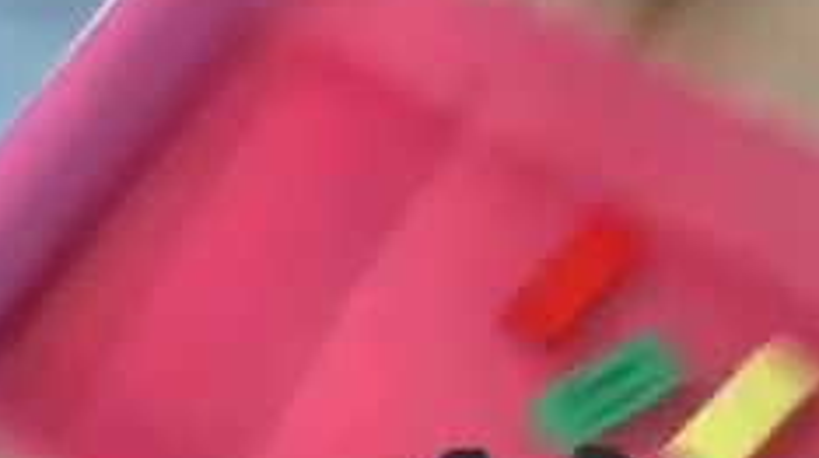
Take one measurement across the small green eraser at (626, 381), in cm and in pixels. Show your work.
True size ≈ 4.9 cm
Edge pixels: (539, 432), (675, 353)
Apparent size = √((675 - 539)² + (432 - 353)²) = 157 px
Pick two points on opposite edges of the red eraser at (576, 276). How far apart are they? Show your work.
True size ≈ 5.3 cm
Edge pixels: (518, 334), (632, 221)
Apparent size = √((632 - 518)² + (334 - 221)²) = 161 px
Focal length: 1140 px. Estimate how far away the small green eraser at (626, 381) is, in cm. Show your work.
Distance = focal length × true size / apparent size = 1140 × 4.9 / 157 = 35.6 cm
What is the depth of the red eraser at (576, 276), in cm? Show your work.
Distance = focal length × true size / apparent size = 1140 × 5.3 / 161 = 37.5 cm
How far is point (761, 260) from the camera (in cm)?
36.8
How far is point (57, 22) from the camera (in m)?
1.45
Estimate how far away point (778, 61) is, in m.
0.40
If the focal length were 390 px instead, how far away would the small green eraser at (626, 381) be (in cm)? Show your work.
Distance = focal length × true size / apparent size = 390 × 4.9 / 157 = 12.2 cm
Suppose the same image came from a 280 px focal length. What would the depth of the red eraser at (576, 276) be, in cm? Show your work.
Distance = focal length × true size / apparent size = 280 × 5.3 / 161 = 9.2 cm
